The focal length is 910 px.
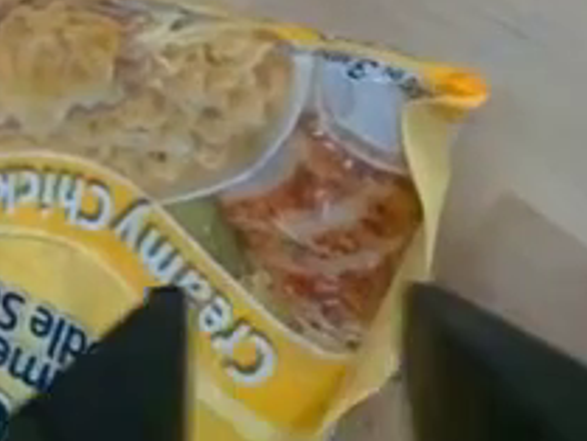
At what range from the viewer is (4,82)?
0.193m

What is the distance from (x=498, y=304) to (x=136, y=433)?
0.427 feet

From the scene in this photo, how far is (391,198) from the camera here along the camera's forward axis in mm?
163

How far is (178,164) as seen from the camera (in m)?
0.175

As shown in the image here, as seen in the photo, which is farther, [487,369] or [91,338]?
[91,338]

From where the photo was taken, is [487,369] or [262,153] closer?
[487,369]

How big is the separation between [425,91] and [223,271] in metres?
0.049

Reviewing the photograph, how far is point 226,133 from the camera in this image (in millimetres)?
172

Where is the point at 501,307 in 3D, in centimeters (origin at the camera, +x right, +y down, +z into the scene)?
(4.2, 1.7, 19.0)

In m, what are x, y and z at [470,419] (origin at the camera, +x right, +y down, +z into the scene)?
(0.018, 0.020, 0.096)

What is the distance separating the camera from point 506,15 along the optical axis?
0.195 meters

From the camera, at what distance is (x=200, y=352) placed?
0.168 meters

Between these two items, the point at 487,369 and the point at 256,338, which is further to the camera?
the point at 256,338

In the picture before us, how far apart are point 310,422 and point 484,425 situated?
0.246ft

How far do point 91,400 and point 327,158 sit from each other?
0.314ft

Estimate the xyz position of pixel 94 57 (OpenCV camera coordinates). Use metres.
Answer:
(-0.041, -0.034, 0.185)

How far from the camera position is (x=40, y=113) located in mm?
189

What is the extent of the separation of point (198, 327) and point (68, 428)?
0.324 ft

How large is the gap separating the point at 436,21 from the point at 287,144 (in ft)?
0.180

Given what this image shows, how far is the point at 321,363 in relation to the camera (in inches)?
6.45

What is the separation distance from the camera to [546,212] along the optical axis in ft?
0.618
